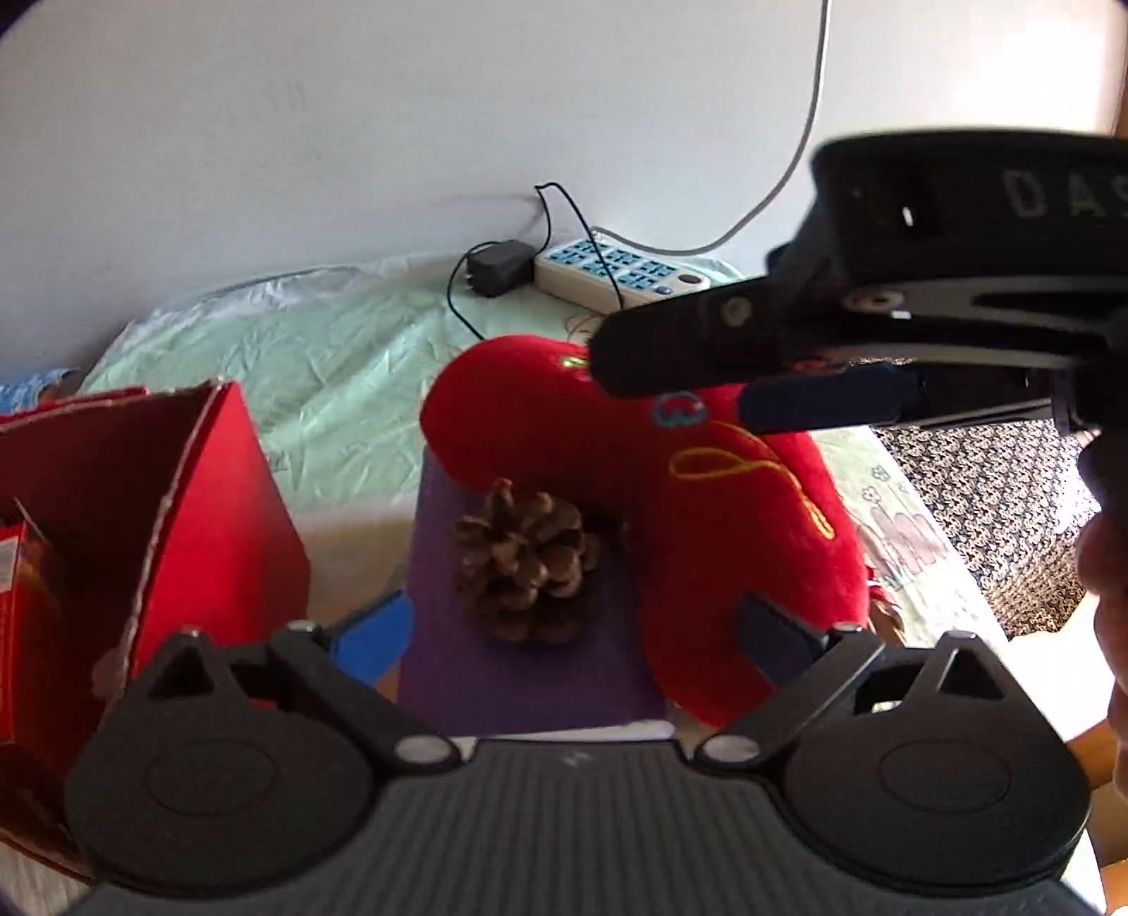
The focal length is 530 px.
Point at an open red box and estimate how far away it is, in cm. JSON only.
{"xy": [177, 508], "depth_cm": 13.1}
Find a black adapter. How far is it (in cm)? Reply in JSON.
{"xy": [498, 272], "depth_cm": 47.8}
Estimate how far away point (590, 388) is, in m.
0.189
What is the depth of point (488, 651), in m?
0.177
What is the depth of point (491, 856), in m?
0.042
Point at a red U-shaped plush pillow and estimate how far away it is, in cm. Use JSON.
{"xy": [741, 508], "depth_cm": 16.5}
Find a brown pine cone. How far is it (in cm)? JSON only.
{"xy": [526, 561], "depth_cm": 15.8}
